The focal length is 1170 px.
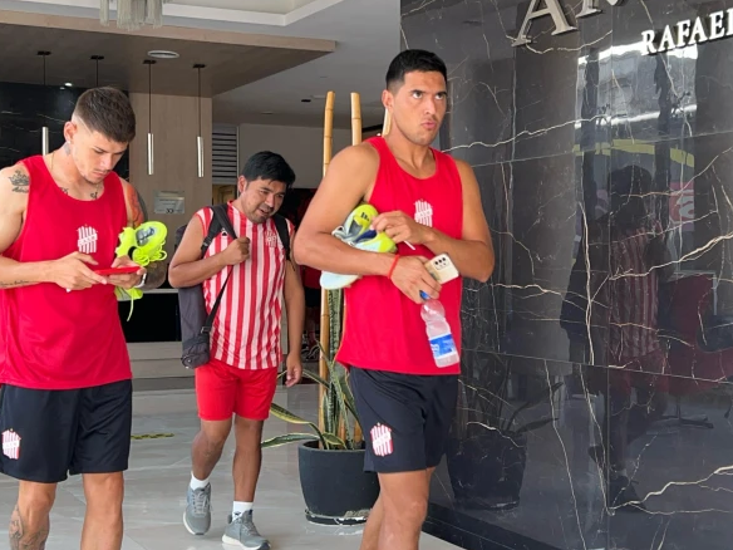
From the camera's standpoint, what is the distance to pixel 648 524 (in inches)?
149

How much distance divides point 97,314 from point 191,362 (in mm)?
1428

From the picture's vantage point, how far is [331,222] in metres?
3.11

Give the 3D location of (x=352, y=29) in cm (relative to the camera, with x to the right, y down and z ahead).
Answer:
(-13, -225, 1068)

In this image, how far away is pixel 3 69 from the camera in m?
12.0

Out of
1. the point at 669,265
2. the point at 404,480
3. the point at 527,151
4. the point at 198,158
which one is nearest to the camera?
the point at 404,480

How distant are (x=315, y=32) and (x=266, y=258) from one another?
21.3 ft

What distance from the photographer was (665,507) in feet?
12.1

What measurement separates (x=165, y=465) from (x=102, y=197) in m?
3.69

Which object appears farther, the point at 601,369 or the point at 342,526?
the point at 342,526

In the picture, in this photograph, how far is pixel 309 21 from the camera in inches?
407

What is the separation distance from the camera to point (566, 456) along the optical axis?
417cm

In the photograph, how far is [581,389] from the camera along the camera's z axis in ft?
13.5

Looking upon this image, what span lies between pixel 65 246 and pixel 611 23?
201 centimetres

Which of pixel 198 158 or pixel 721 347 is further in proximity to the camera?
pixel 198 158

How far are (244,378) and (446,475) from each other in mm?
953

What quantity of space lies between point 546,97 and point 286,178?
3.41 feet

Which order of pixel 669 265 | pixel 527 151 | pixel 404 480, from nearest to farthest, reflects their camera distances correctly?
1. pixel 404 480
2. pixel 669 265
3. pixel 527 151

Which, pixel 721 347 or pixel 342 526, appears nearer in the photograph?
pixel 721 347

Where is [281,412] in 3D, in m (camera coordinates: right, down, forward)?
(-0.37, 0.60, 5.10)

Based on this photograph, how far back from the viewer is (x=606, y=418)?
3.97m

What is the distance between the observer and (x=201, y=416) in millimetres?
4573

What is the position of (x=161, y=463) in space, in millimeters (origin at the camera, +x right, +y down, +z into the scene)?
(-1178, 1082, 6725)
